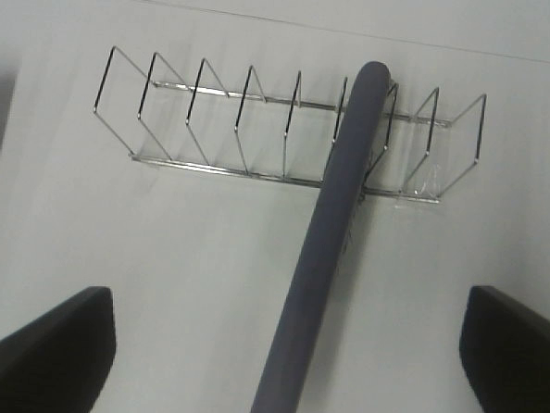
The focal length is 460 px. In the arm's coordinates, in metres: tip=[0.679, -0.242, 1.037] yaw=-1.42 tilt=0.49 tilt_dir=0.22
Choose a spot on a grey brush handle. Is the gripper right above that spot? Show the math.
Grey brush handle: at (275, 404)
Spot straight below the gripper: (292, 280)
Error right in the image ~ -0.010 m
Error up in the image ~ -0.075 m
Image right, in the arm's axes = (cos(yaw), sin(yaw)) = (cos(-1.42), sin(-1.42)) = (0.150, -0.989)
Image up, in the arm's axes = (-sin(yaw), cos(yaw)) = (0.989, 0.150)
Move = error right * image right + error up * image up = -0.010 * (0.150, -0.989) + (-0.075) * (0.989, 0.150) = (-0.076, -0.001) m
New position = tip + move = (0.679, -0.242) + (-0.076, -0.001) = (0.603, -0.243) m
Length of the move = sqrt((-0.076)**2 + (-0.001)**2) = 0.076 m
Lined up (within 0.02 m)? 0.076 >= 0.02, so no
